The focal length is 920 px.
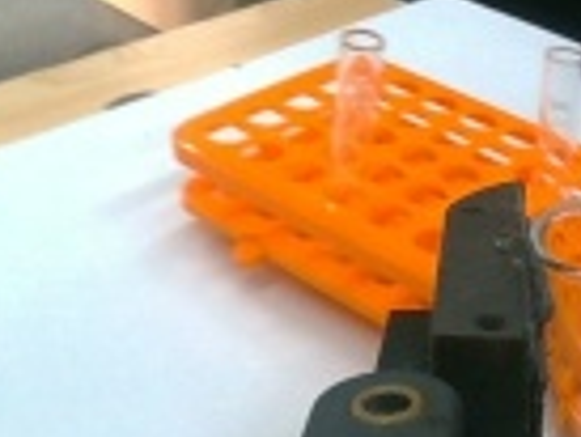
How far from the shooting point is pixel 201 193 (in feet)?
1.37

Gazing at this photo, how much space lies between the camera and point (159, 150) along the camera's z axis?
493 mm

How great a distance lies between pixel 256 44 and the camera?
0.65 meters

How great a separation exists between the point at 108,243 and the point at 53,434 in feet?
0.37

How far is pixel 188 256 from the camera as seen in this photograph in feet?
1.37

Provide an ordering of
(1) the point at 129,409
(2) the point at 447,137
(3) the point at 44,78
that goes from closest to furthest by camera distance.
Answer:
(1) the point at 129,409
(2) the point at 447,137
(3) the point at 44,78

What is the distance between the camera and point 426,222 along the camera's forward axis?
13.73 inches

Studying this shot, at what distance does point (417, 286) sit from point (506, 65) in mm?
292

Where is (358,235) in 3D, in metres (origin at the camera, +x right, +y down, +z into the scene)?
(0.026, 0.006, 0.345)

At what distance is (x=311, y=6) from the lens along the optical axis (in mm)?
705

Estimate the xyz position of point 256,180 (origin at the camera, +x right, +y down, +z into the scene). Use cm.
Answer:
(-1.1, -1.5, 37.7)

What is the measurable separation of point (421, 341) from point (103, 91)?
1.701 feet

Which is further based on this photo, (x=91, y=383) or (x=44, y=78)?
(x=44, y=78)

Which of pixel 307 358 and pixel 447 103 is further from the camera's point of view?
pixel 447 103

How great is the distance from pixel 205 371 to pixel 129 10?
2.10 meters

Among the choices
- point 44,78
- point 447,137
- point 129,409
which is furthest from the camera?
point 44,78

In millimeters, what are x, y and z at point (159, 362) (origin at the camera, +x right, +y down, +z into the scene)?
(-47, 54, 362)

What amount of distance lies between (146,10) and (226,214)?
1968 mm

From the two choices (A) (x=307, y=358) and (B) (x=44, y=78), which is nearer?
(A) (x=307, y=358)

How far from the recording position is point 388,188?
0.37 metres

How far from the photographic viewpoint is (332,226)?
35.3 centimetres

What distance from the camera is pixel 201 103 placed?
1.757ft

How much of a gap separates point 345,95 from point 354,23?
1.178 feet
